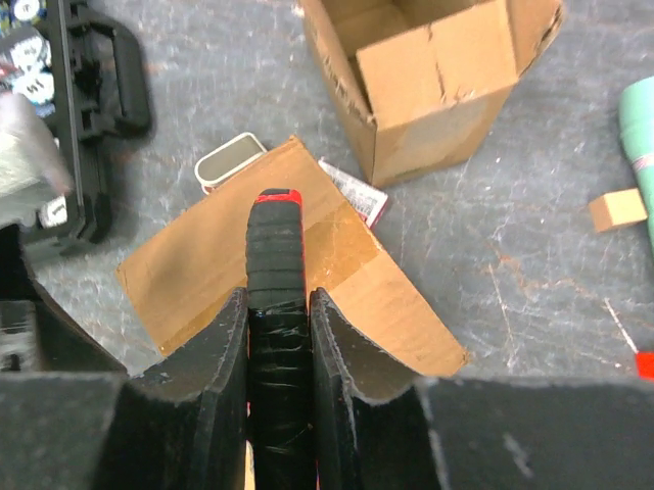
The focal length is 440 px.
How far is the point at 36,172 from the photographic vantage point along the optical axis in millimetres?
122

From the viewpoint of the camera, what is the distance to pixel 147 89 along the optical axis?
43.4 cm

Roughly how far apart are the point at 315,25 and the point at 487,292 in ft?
0.803

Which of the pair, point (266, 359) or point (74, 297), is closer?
point (266, 359)

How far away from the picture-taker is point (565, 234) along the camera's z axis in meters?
0.378

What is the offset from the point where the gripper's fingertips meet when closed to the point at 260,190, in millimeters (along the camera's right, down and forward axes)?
(-31, -55, 154)

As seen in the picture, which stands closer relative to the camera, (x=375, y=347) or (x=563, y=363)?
(x=375, y=347)

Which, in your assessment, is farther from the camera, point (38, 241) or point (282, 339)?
point (38, 241)

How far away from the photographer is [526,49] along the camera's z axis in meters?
0.270

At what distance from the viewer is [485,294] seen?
371mm

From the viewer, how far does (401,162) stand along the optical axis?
1.138ft

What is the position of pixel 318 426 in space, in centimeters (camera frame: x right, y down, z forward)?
(-0.2, 4.3, 10.5)

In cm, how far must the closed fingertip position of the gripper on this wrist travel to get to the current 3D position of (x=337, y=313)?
3.6

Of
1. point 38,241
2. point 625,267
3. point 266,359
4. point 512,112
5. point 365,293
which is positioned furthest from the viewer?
point 512,112

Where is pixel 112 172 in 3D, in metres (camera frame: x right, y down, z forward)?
(-0.211, -0.072, 0.417)

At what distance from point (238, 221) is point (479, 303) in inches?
8.13

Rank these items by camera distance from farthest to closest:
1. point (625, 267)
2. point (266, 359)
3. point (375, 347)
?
point (625, 267), point (266, 359), point (375, 347)

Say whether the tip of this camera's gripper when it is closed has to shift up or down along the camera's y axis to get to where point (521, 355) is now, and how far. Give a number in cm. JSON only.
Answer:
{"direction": "down", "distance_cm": 7.0}

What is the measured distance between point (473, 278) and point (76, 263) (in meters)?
0.358

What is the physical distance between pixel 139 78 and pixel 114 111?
46 millimetres

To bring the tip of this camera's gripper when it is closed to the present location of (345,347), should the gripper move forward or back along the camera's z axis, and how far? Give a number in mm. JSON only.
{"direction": "back", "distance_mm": 55}

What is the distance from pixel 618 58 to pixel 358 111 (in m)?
0.294

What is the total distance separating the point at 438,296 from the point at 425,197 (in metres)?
0.086

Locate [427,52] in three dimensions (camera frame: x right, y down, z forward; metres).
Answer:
(0.059, -0.115, 0.270)

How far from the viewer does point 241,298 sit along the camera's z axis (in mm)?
128

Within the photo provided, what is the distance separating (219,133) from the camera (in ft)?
1.373

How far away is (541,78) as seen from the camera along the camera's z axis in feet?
1.347
